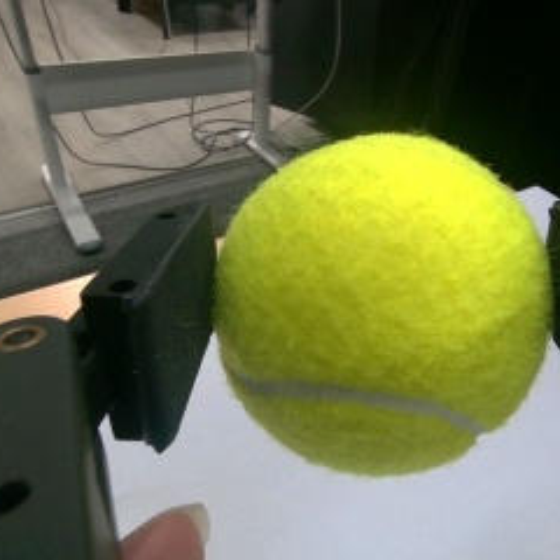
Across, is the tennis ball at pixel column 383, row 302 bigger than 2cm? Yes
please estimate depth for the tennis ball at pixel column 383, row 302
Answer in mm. 68mm
